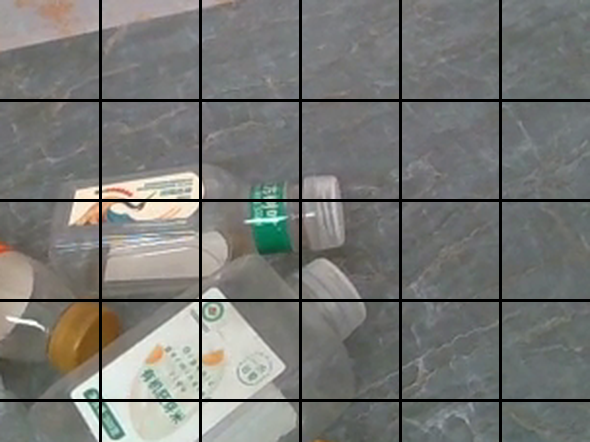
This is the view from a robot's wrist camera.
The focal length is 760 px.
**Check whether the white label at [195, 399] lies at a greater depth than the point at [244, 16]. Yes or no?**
no

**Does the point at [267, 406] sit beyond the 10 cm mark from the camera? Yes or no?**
yes

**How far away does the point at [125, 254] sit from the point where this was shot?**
41.6 cm

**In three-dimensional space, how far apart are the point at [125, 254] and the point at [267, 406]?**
12.5 cm

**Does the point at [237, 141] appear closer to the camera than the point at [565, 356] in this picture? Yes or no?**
no

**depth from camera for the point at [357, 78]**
53.0 cm

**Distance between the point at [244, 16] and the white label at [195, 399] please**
34.8 cm

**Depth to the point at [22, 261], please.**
42.3 cm

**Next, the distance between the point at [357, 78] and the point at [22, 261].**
25.5 cm

